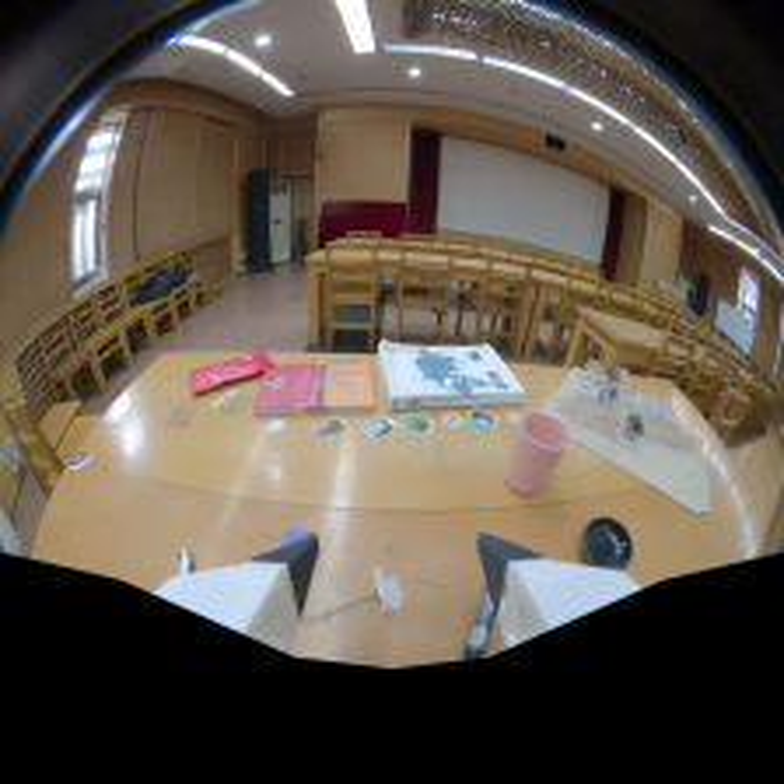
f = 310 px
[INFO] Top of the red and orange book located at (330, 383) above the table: 18 mm
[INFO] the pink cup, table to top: 98 mm
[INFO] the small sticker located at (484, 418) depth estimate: 563 mm
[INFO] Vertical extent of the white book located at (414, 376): 37 mm
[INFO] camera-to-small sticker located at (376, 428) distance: 524 mm
